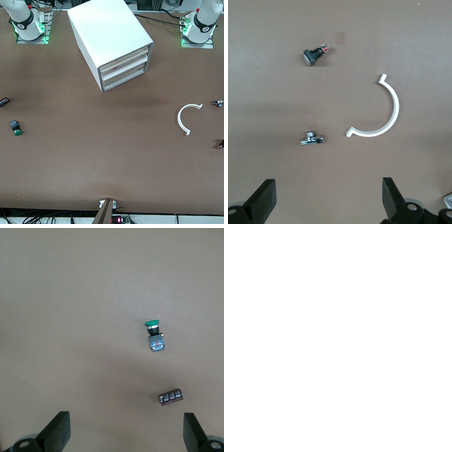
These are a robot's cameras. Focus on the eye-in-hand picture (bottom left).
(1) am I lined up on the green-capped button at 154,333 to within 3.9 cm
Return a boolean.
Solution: false
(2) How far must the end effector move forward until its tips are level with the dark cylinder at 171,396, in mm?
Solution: 347
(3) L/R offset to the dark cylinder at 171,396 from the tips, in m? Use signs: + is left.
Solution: -0.09
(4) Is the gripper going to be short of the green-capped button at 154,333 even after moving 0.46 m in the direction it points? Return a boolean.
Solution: false
